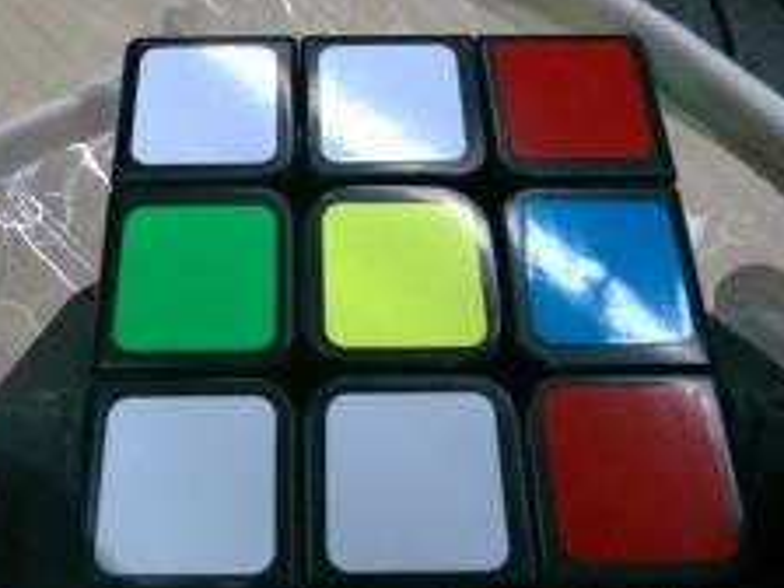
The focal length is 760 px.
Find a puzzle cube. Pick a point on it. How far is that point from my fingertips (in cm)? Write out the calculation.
Where the fingertips would meet: at (363, 320), depth ≈ 11.2 cm
Puzzle cube: at (397, 309), depth ≈ 7.5 cm
Forward = object depth − fingertip depth = 7.5 − 11.2 = -3.7 cm
Right of the fingertips ≈ 0.0 cm
Down from the fingertips ≈ -0.3 cm
Total distance = √(forward² + right² + down²) = √((-3.7)² + 0.0² + (-0.3)²) = 3.7 cm
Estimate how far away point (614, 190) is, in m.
0.080
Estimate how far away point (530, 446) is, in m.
0.069
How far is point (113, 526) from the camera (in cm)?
6.7
